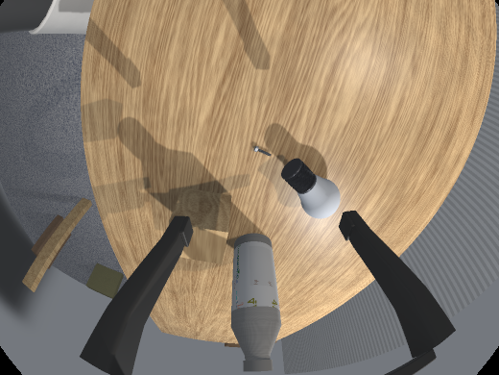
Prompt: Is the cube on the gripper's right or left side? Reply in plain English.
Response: Confirmed: left.

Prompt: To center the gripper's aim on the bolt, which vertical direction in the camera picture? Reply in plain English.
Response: Shift up.

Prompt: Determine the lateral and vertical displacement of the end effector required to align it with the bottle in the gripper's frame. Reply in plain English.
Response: Adjust 7mm to the left and 111mm down.

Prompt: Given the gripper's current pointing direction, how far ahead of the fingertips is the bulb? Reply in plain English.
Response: Roughly 57mm.

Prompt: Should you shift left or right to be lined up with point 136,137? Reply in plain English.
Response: Left, no doubt.

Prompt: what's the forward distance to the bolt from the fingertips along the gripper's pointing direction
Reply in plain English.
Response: 86mm along the approach axis.

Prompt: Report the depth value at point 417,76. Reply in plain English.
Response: Roughly 138mm from the viewpoint.

